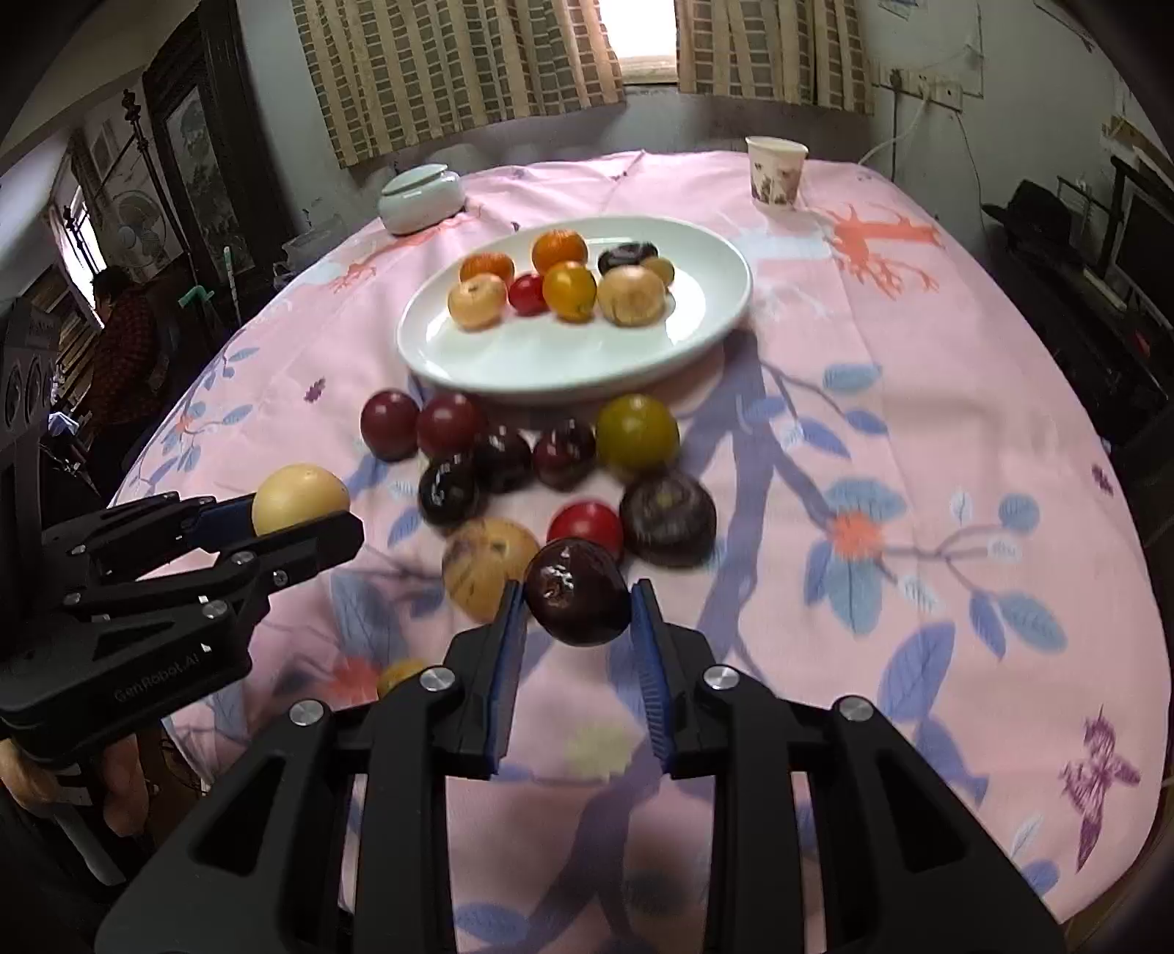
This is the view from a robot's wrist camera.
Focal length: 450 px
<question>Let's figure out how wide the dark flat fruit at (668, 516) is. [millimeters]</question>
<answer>Somewhere near 39 millimeters.</answer>
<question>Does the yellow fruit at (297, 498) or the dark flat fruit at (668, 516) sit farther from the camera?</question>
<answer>The more distant is the dark flat fruit.</answer>
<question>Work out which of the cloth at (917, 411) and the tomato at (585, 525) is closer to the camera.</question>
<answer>I'd say the tomato.</answer>
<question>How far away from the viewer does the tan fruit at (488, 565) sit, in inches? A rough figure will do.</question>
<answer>Looks like 6 inches.</answer>
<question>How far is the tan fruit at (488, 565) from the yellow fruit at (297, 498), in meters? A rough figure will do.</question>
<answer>0.08 meters or so.</answer>
